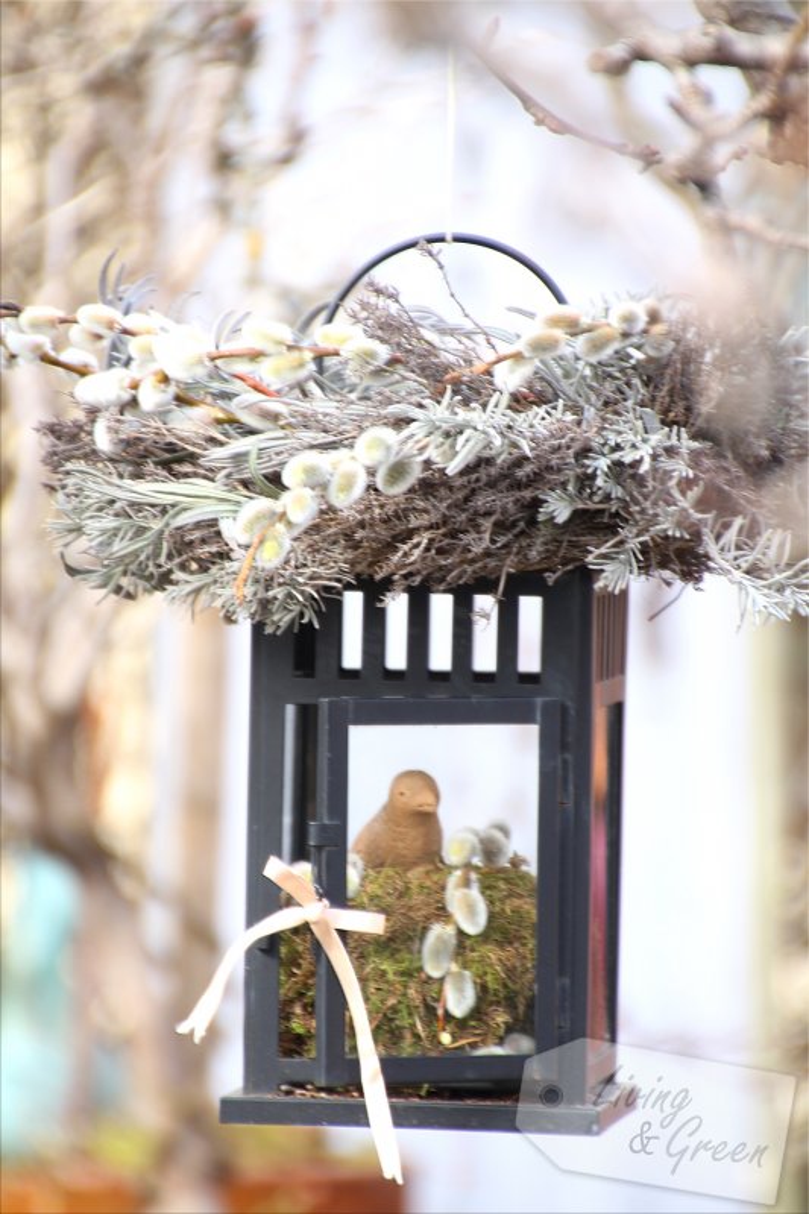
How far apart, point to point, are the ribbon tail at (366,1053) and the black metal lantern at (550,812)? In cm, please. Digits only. 12.1
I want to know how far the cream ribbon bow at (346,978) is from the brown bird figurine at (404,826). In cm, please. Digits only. 6.8
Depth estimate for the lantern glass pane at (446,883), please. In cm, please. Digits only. 84.2
